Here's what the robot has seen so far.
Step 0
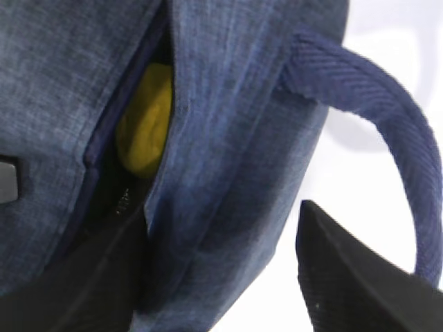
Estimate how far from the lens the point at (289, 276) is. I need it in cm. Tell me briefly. Estimated at 26.7 cm.
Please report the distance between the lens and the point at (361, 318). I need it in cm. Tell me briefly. Depth: 6.9 cm.
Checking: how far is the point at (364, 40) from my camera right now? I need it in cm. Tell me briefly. The camera is 23.8 cm from the point at (364, 40).
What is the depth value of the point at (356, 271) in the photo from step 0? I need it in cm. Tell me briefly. Approximately 7.6 cm.
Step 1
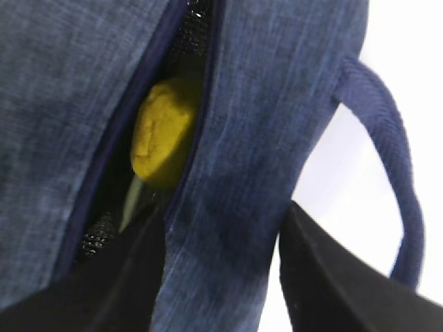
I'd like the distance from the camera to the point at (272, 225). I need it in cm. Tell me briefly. 11.9 cm or so.
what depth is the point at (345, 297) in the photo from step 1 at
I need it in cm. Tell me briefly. 6.6 cm or so.
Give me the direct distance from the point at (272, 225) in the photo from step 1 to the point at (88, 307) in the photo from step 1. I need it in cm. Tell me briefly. They're about 7.0 cm apart.
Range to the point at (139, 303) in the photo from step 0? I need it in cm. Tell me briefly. 11.1 cm from the camera.
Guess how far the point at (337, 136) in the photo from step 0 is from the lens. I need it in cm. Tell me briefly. 24.7 cm, roughly.
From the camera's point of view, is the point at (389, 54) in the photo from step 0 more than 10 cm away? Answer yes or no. Yes.
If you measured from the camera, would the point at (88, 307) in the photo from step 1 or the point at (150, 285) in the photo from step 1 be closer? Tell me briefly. The point at (88, 307) in the photo from step 1 is in front.
